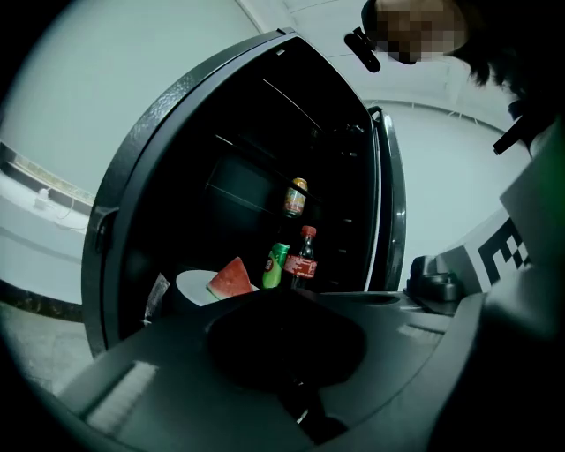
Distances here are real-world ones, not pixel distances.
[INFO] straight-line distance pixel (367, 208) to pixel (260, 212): 30.4 cm
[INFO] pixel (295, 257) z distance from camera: 22.3 cm
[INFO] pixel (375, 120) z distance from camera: 30.1 cm
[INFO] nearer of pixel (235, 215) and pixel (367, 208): pixel (367, 208)
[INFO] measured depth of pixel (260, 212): 42.7 cm
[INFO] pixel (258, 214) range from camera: 42.0 cm
